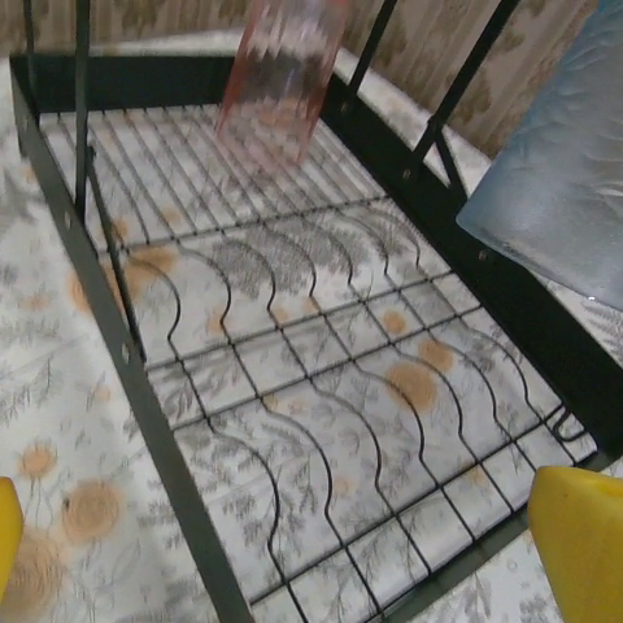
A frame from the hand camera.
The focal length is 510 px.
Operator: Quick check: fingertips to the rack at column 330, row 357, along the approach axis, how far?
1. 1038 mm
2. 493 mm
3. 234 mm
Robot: 3
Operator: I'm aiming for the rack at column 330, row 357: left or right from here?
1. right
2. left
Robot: 1
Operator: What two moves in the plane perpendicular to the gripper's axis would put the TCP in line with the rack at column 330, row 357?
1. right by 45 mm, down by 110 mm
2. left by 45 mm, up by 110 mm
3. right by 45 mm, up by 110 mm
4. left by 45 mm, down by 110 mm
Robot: 1
